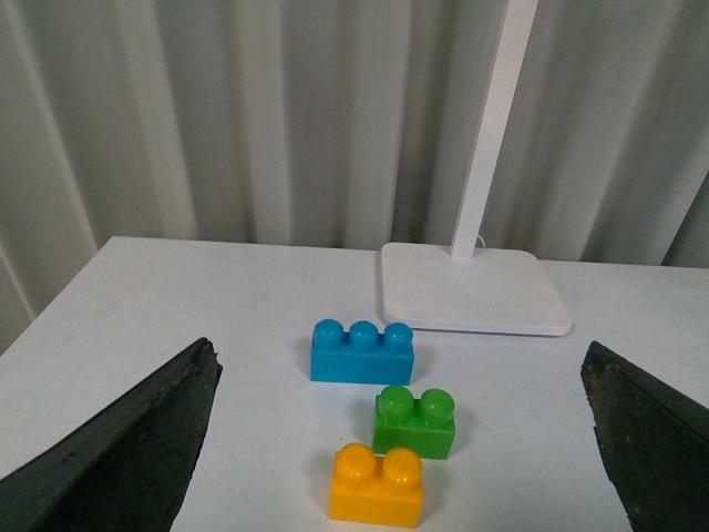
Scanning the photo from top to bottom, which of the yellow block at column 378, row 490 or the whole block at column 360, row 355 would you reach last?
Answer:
the yellow block
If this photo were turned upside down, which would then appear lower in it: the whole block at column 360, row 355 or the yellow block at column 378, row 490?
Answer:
the whole block
